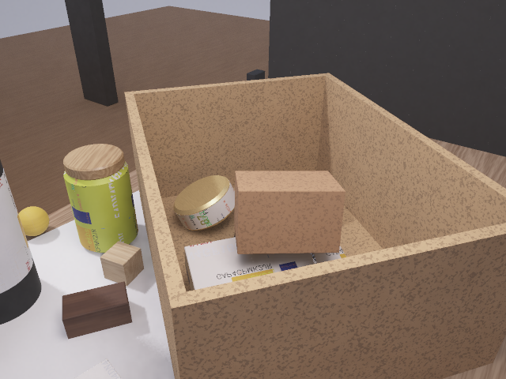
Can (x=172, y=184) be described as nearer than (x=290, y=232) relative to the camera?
No

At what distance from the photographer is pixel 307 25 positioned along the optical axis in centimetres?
92.3

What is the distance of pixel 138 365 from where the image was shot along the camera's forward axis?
0.429 meters

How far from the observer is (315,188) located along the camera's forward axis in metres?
0.445

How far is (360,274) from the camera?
0.304m

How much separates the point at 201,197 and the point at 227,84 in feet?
0.543

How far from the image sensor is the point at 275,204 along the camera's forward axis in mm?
440

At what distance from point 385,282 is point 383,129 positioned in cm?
26.4

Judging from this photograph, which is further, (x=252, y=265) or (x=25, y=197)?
(x=25, y=197)

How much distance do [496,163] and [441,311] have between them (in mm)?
535

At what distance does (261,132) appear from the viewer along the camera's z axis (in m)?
0.671

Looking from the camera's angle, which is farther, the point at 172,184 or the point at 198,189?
the point at 172,184

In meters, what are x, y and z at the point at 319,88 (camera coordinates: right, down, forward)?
(0.100, -0.152, 0.664)

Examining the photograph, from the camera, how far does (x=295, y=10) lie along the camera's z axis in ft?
3.035

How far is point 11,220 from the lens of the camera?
1.460 feet

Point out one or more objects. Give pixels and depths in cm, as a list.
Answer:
- block (122, 263): 50.4 cm
- box (288, 212): 44.3 cm

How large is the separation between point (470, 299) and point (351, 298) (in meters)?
0.119

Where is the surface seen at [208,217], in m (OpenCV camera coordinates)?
(-0.058, 0.036, 0.574)
